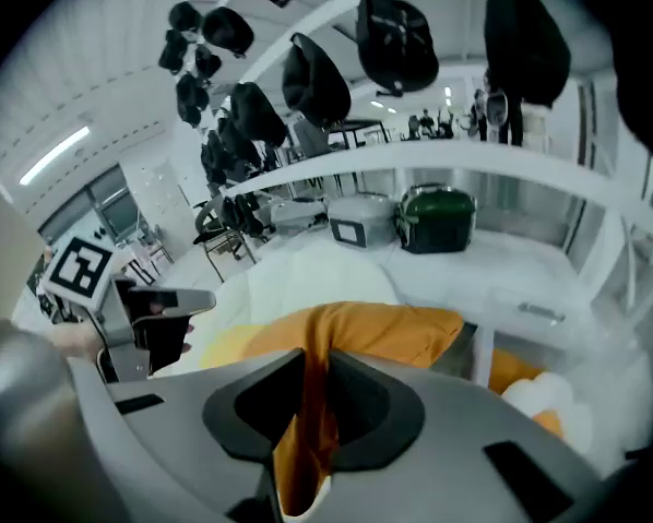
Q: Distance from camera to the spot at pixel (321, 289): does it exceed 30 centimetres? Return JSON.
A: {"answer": true}
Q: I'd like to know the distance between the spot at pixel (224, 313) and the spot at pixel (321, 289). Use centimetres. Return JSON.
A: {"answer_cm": 43.9}
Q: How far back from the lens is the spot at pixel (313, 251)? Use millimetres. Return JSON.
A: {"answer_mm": 620}
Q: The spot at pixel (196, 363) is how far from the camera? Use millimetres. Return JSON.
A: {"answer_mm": 453}
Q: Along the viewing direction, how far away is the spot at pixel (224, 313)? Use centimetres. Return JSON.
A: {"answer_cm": 60.8}
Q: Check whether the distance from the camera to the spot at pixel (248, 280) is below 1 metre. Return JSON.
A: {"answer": true}
